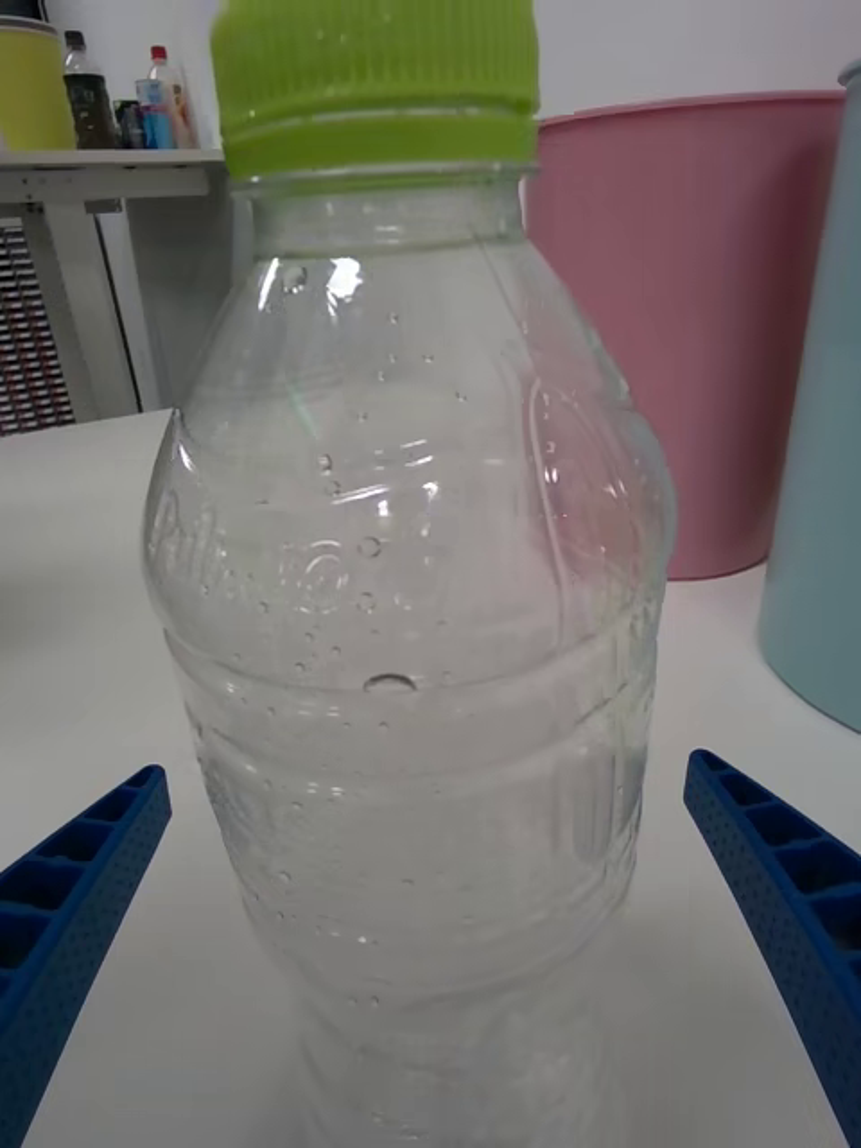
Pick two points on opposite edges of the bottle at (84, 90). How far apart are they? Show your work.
Real size ≈ 6.2 cm
Endpoints: (69, 94), (104, 86)
Size in pixels = √((104 - 69)² + (94 - 86)²) = 36 px
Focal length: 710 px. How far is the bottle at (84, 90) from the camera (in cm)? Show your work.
Depth = focal length · real size / size in pixels = 710 · 6.2 / 36 = 122.3 cm
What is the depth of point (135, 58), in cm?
175.1
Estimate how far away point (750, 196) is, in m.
0.292
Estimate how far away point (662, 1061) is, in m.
0.168
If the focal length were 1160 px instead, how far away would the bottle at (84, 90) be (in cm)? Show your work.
Depth = focal length · real size / size in pixels = 1160 · 6.2 / 36 = 199.8 cm
